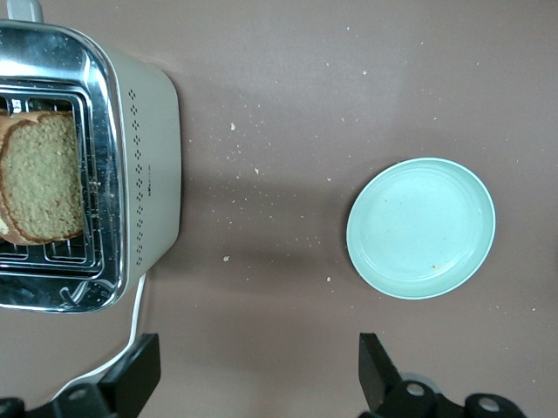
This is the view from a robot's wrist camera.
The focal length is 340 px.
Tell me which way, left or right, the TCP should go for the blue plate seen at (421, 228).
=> right
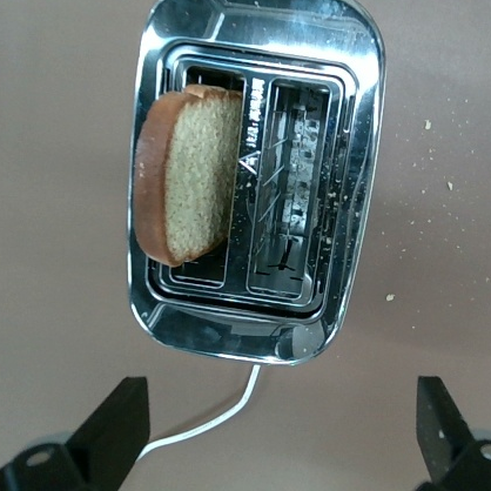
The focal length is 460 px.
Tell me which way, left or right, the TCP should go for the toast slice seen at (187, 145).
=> left
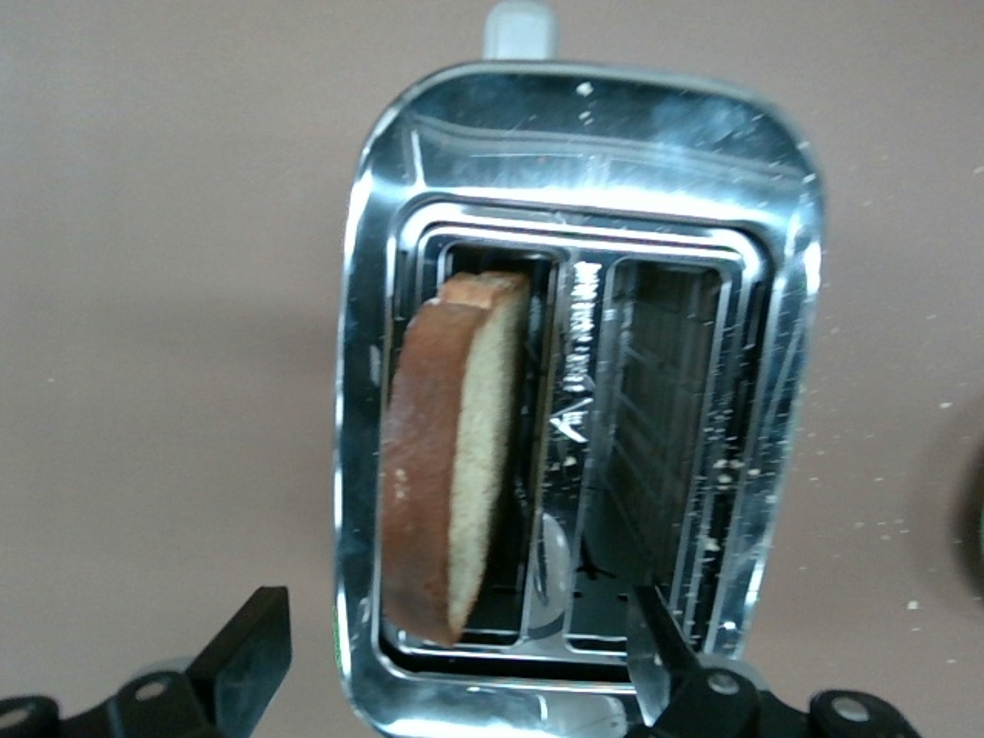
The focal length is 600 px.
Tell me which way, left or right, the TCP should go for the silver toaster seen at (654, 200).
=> right
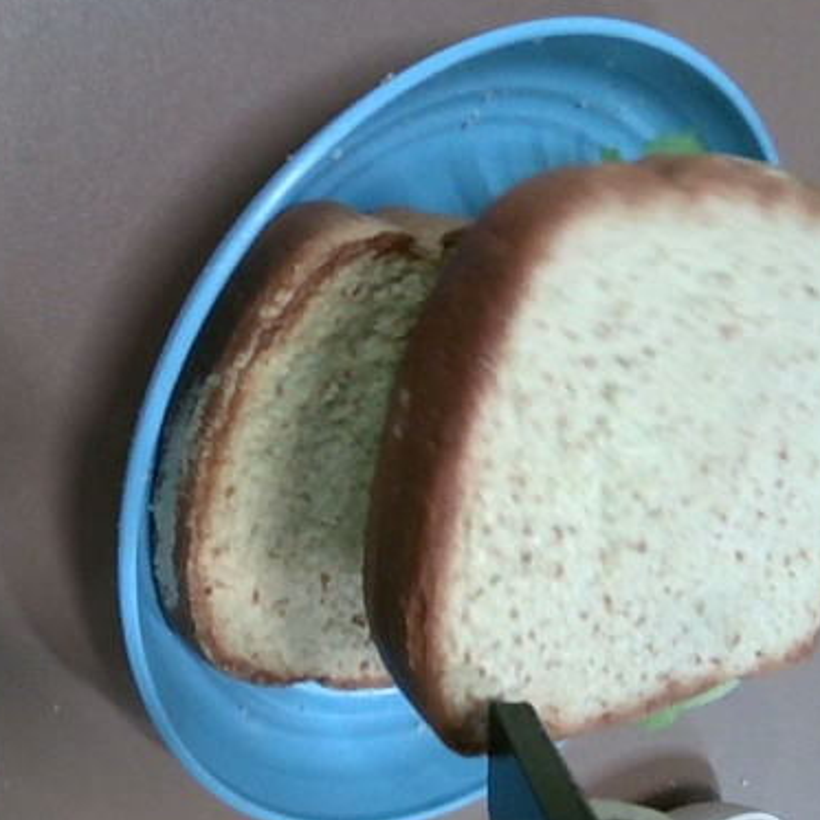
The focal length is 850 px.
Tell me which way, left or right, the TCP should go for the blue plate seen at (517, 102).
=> right
